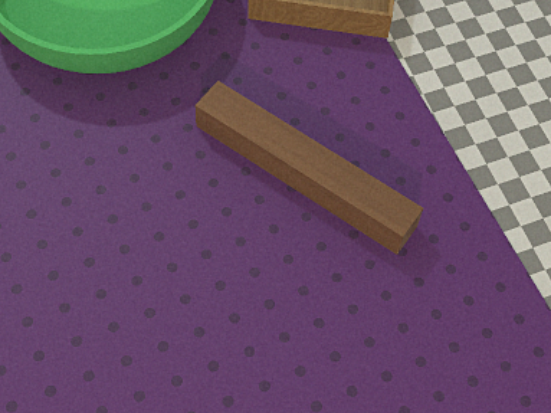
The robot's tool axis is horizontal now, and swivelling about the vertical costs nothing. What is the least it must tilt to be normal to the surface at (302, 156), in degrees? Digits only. 90
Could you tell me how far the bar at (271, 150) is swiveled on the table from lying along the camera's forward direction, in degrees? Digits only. 59
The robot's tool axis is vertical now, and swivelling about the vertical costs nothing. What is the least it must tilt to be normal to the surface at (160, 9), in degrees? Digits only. 0
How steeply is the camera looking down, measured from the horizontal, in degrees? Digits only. 62
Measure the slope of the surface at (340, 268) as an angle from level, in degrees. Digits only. 0
